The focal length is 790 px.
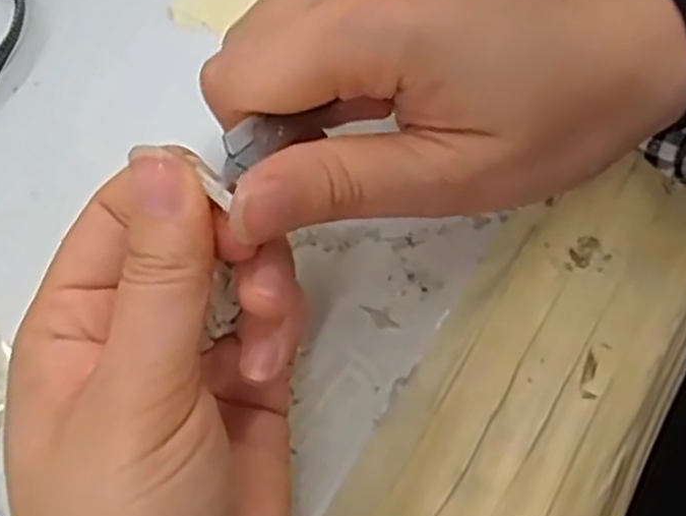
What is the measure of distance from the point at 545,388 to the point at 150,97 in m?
0.16

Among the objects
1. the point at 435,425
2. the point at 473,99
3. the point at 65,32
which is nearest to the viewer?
the point at 473,99

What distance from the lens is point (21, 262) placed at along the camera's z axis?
0.817 feet

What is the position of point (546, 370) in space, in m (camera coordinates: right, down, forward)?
(0.060, 0.033, 0.245)

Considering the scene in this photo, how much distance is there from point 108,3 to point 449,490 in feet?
0.64

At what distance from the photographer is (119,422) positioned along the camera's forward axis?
0.16 m

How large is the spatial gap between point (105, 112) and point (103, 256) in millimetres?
89

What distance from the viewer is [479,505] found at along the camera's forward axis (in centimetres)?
22.8

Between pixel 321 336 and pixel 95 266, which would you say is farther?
pixel 321 336

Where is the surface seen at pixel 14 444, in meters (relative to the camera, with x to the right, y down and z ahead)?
(-0.073, 0.041, 0.178)

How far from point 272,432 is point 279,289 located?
4.4 cm

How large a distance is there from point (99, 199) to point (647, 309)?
0.17 m

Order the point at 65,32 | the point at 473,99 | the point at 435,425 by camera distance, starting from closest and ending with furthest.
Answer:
the point at 473,99 < the point at 435,425 < the point at 65,32

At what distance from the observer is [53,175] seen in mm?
256

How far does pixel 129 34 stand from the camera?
267mm

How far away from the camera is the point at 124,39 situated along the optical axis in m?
0.27

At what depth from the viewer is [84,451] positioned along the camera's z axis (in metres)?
0.16

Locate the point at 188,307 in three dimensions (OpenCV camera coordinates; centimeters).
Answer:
(-3.3, 1.0, 17.1)

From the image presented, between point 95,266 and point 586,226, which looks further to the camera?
point 586,226

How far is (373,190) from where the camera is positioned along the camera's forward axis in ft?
0.59

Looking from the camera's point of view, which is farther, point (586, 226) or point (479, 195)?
point (586, 226)

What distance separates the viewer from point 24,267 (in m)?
0.25

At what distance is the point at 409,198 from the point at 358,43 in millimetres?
37
